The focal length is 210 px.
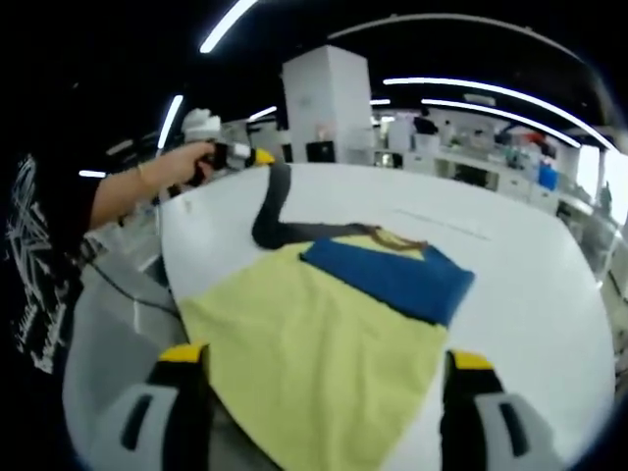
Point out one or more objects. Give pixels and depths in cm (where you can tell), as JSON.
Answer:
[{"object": "dark sleeve", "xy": [270, 212]}, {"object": "yellow garment", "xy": [314, 343], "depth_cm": 23.4}]

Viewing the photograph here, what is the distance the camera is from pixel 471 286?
27.5 cm

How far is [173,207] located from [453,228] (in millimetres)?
1387

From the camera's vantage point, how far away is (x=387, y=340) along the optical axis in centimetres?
22.3

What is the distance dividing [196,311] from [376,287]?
29.6 centimetres

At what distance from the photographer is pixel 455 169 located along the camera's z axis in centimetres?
241.7

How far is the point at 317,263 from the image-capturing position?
0.36 meters

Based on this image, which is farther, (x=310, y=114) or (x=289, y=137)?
(x=289, y=137)

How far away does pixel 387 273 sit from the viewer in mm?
324

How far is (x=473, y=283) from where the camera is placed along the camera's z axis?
0.28 meters

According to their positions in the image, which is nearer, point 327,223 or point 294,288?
point 294,288

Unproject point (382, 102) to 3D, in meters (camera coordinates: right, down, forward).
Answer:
(1.601, -4.012, 4.289)

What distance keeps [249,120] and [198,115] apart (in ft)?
18.57

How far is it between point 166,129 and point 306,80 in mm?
3447

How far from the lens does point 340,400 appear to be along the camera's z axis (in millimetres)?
169

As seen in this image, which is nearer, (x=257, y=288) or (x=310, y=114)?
(x=257, y=288)

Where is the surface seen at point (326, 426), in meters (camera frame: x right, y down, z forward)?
(0.004, 0.169, 0.147)

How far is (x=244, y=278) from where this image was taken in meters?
0.35
